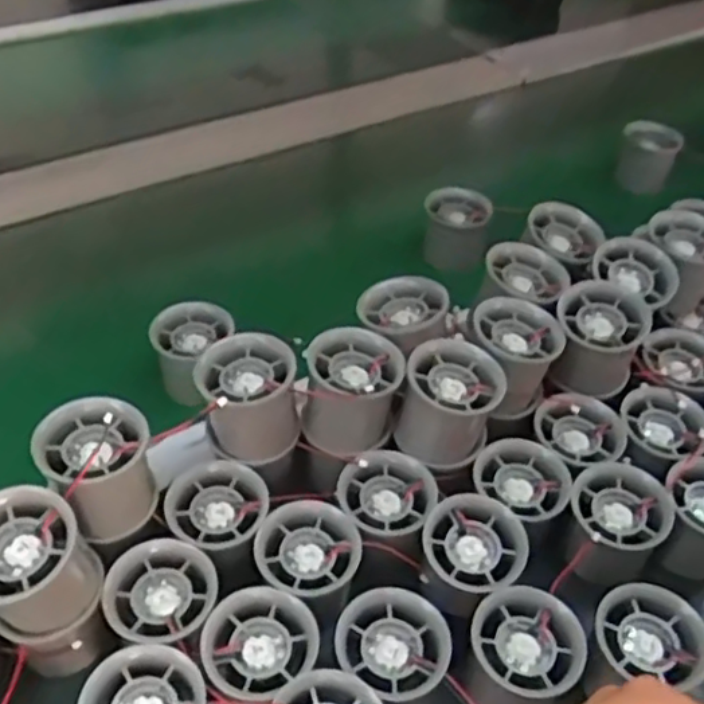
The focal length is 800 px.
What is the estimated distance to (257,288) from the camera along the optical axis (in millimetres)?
1332

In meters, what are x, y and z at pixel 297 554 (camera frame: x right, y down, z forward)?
(-0.030, 0.111, 0.437)

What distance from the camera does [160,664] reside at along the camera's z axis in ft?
1.260

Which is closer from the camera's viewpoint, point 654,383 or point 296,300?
point 654,383

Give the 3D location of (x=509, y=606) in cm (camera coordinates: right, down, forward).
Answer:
(8.2, 13.3, 41.5)

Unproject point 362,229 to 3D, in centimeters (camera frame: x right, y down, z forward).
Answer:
(1.6, -19.1, 124.1)

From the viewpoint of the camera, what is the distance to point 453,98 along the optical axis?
1.005 m

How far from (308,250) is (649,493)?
0.885 metres

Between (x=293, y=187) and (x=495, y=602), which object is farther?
(x=293, y=187)

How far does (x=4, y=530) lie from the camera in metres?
0.373

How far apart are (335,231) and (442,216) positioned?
588 mm

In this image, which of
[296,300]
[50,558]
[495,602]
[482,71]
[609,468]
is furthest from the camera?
[296,300]

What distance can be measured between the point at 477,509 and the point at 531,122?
2.713 feet

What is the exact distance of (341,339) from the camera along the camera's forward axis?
0.476 m

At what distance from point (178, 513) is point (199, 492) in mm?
18

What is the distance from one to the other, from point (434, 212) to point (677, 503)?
318 millimetres

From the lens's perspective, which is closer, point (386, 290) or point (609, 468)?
point (609, 468)

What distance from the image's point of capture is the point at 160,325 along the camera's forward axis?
1.788 ft

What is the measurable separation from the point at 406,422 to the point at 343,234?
31.09 inches

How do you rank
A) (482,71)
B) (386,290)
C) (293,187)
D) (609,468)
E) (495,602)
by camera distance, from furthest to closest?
(293,187)
(482,71)
(386,290)
(609,468)
(495,602)

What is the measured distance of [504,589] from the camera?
1.363ft

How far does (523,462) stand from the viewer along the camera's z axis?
0.481 m

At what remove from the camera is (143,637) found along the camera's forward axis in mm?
388
